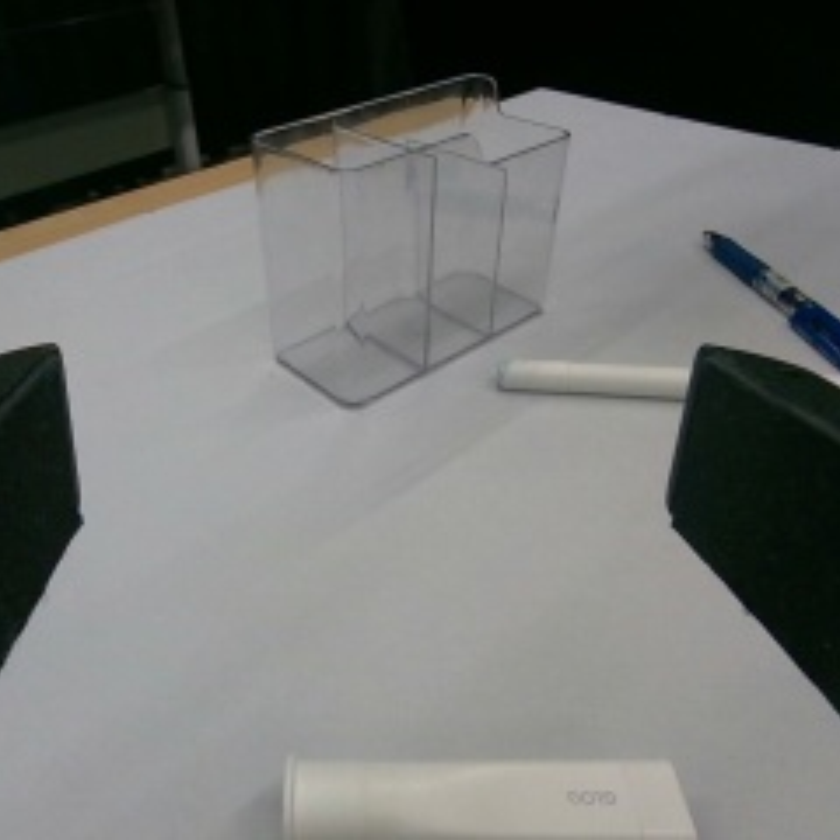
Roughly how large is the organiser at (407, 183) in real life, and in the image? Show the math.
Physical size ≈ 13.5 cm
Opposite edges: (266, 280), (559, 200)
Size in the image = √((559 - 266)² + (280 - 200)²) = 304 px
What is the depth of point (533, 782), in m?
0.170
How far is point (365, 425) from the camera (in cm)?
31.2
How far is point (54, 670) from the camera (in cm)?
22.6
